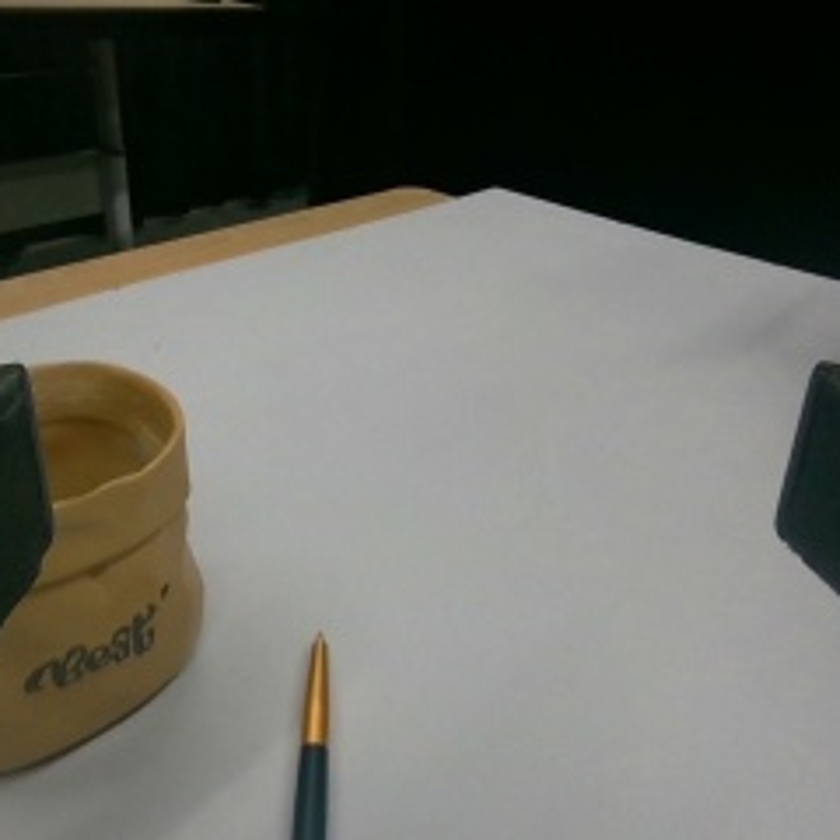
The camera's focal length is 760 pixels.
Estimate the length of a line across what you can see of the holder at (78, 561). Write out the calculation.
Physical size ≈ 10.0 cm
Edge pixels: (41, 761), (150, 381)
Apparent size = √((150 - 41)² + (761 - 381)²) = 395 px
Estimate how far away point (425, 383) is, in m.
0.382
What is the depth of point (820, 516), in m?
0.083
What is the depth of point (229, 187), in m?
2.645
